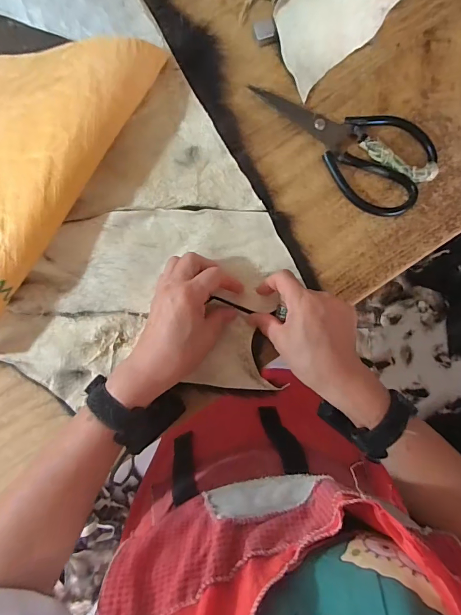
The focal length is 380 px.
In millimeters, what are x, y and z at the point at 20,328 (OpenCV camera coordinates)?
(-229, 23, 429)

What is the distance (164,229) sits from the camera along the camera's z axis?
16.96 inches

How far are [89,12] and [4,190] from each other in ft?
0.75

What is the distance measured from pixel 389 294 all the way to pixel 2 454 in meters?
1.25

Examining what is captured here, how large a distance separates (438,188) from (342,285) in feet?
0.51

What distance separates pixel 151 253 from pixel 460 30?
0.44 meters

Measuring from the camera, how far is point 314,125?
427mm

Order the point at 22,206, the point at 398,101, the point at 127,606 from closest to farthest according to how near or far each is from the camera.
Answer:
1. the point at 127,606
2. the point at 22,206
3. the point at 398,101

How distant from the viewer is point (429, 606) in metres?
0.21

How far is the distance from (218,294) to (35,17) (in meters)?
0.37

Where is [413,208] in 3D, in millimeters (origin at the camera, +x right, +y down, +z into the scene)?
(206, -111, 423)

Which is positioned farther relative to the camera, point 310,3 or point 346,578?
point 310,3

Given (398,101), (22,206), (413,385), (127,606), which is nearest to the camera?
(127,606)

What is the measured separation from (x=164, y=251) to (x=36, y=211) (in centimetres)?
13.0

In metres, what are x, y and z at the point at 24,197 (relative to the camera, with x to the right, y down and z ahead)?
(-0.206, -0.110, 0.398)

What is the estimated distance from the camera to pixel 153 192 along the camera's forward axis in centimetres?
43.6

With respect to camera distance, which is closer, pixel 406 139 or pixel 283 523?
pixel 283 523

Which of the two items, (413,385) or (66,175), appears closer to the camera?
(66,175)

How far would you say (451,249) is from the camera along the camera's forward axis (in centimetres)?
131.4

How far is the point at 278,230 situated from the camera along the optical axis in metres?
0.42

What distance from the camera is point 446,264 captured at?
1.33 meters

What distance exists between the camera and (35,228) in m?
0.40

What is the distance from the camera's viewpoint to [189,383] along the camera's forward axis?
0.40 m
